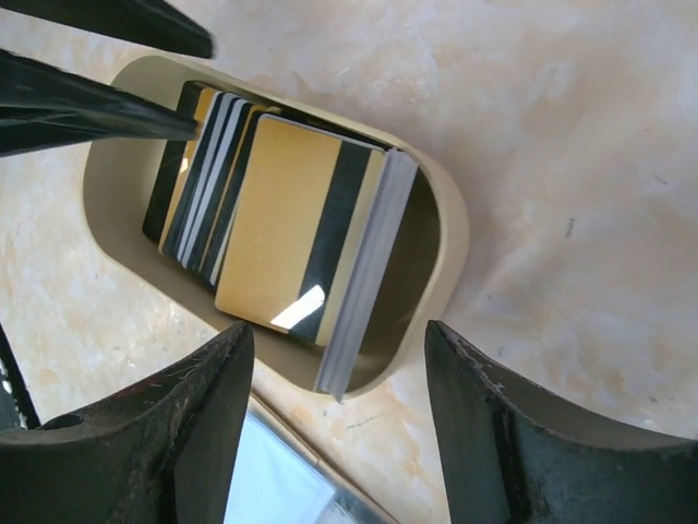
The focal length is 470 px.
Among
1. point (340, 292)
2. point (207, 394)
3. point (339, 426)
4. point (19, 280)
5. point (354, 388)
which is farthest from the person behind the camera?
point (19, 280)

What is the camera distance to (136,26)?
146mm

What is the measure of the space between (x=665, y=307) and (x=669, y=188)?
0.041 meters

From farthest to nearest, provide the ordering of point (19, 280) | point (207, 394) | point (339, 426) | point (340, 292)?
point (19, 280)
point (339, 426)
point (340, 292)
point (207, 394)

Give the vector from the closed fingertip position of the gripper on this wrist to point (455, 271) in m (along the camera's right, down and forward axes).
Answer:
(0.044, -0.018, 0.033)

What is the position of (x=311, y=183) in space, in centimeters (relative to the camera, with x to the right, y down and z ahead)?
(-1.5, -3.2, 19.2)

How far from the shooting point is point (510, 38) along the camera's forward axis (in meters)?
0.182

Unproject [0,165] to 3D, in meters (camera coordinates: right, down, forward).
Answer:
(-0.261, -0.072, 0.351)

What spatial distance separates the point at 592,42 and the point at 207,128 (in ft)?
0.538

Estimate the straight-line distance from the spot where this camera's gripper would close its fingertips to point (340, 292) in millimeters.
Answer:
48

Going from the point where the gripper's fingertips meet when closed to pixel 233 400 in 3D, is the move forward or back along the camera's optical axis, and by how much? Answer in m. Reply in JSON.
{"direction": "back", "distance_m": 0.030}

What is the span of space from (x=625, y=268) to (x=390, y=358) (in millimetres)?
94

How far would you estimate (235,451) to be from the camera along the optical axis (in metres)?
0.120

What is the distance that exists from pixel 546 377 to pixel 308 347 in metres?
0.098

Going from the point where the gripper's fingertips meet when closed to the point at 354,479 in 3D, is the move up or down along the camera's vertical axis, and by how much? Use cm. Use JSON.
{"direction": "down", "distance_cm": 8.1}

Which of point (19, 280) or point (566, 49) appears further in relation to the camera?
point (19, 280)

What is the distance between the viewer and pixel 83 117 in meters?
0.134

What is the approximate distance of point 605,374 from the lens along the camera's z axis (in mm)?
171

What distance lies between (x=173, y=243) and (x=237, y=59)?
101mm

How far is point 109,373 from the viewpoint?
300mm

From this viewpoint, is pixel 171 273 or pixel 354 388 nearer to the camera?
pixel 354 388

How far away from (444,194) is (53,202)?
0.286 metres

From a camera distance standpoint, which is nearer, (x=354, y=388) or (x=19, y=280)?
(x=354, y=388)

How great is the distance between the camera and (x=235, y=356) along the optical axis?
119 mm

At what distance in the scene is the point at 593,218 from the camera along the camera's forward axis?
171 millimetres

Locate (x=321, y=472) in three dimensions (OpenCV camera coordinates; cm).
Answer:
(-1.3, 9.9, 22.1)

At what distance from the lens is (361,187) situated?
188 mm
